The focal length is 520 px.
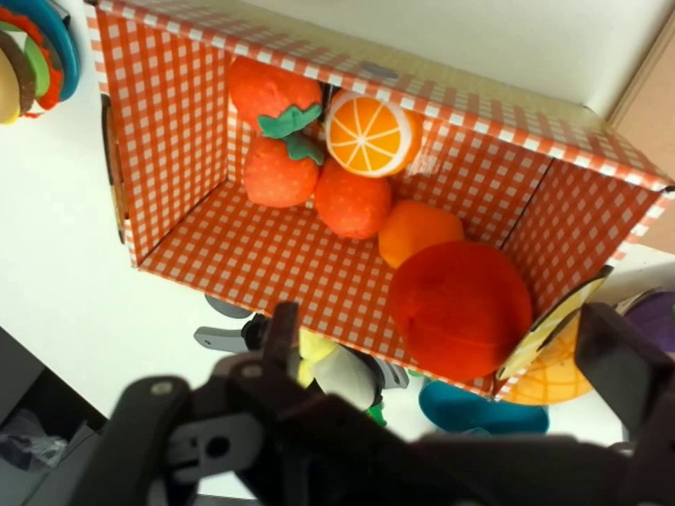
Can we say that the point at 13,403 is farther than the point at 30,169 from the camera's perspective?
Yes

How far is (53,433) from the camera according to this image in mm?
2668

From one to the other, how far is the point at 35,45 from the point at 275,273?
229 mm

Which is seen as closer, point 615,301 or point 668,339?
point 668,339

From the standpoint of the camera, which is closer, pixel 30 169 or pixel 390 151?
pixel 390 151

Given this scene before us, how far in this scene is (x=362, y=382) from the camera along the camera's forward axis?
1.244 feet

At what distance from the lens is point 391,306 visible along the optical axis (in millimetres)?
305

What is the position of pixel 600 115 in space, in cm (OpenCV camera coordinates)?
(14.7, -7.7, 29.0)

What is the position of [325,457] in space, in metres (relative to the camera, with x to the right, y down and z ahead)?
(-0.002, 0.034, 0.085)

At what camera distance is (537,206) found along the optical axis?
0.32 m

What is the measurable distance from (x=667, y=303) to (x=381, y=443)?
31.2 centimetres

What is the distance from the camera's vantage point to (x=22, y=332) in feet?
2.44

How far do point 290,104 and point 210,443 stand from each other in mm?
220

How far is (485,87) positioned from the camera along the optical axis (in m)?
0.27

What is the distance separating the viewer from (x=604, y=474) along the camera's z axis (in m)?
0.09

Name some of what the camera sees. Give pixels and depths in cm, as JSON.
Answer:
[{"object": "round red-orange plush toy", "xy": [460, 308], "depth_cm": 27.0}, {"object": "small orange toy", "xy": [422, 228], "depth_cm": 33.2}, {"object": "orange slice toy", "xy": [369, 133], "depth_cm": 29.2}, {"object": "box", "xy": [165, 133], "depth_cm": 31.4}]

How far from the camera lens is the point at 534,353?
0.892ft

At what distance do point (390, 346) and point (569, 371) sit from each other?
114 mm
